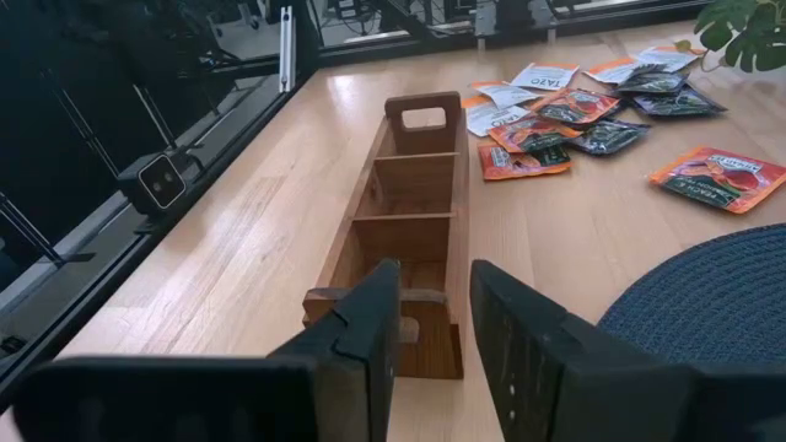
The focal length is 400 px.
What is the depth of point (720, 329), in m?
0.20
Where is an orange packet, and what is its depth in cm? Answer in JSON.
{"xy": [504, 165], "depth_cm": 35.5}
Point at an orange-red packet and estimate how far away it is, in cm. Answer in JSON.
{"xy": [719, 177], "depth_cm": 29.6}
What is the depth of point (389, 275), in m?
0.09
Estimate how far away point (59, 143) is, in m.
0.49
